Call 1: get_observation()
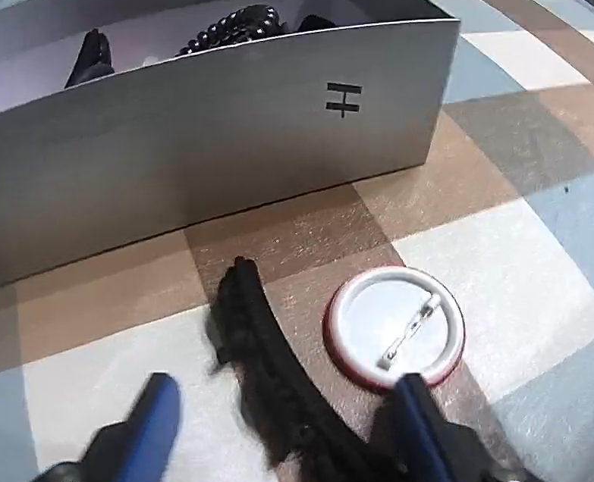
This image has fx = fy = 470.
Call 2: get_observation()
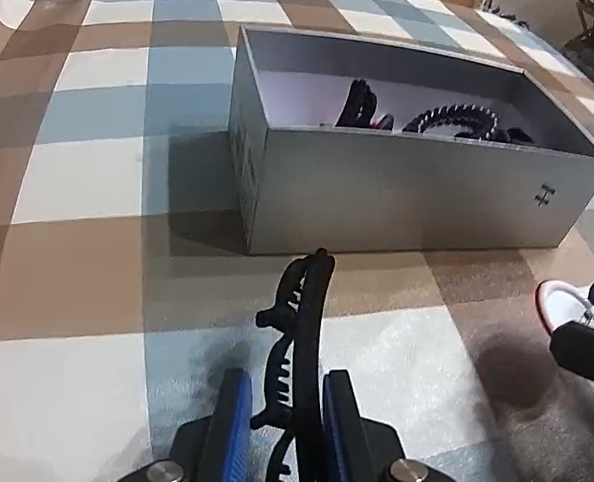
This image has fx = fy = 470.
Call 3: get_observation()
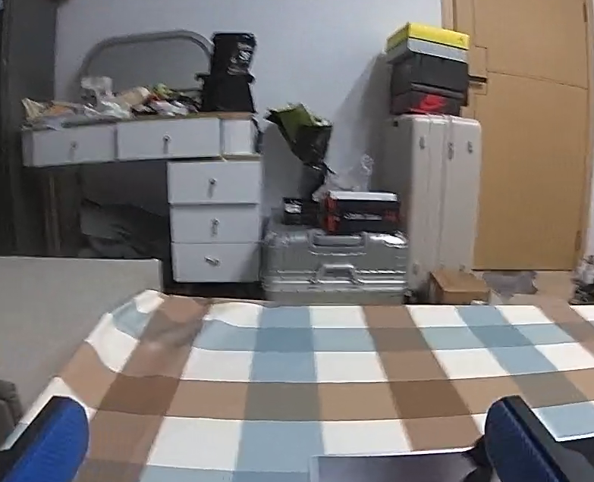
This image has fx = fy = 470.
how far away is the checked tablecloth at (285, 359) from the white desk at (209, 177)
About 130.6 centimetres

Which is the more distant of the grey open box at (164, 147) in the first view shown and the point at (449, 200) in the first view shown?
The point at (449, 200) in the first view shown

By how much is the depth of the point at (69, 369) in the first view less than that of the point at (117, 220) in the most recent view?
178.5 centimetres

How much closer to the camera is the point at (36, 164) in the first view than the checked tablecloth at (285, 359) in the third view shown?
34.2 centimetres

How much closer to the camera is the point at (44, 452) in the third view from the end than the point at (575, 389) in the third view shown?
27.1 centimetres

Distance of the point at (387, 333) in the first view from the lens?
About 13.2 centimetres

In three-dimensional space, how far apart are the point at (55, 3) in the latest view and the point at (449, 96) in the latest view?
About 187.5 centimetres

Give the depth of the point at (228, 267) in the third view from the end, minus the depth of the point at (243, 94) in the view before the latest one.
-5.4 centimetres

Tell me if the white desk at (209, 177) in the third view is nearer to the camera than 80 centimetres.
No

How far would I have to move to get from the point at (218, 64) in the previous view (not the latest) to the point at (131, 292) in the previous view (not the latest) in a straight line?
About 20.8 centimetres

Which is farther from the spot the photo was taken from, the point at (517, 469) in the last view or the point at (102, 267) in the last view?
The point at (102, 267) in the last view

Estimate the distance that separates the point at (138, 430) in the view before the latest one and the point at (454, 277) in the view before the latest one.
About 15.2 centimetres

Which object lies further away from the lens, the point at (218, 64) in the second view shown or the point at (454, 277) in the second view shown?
The point at (218, 64) in the second view shown

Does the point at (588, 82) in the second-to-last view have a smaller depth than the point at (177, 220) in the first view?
No

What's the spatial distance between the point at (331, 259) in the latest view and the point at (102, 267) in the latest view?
About 97.3 centimetres

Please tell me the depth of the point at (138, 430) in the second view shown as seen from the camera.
About 13.7 centimetres

